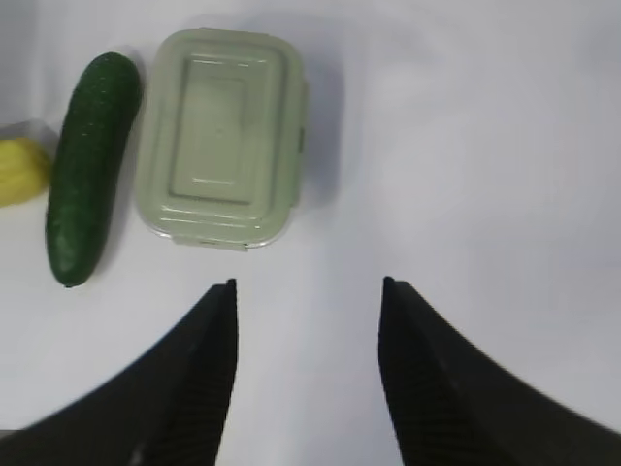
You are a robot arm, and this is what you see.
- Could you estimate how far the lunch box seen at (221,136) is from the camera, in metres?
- 0.310 metres.
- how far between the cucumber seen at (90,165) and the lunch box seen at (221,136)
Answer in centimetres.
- 9.8 centimetres.
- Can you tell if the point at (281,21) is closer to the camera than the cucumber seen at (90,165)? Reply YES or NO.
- NO.
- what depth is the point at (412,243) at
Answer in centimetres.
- 35.7 centimetres.
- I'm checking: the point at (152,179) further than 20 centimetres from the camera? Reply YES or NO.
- YES.
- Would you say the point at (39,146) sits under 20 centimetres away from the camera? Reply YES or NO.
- NO.
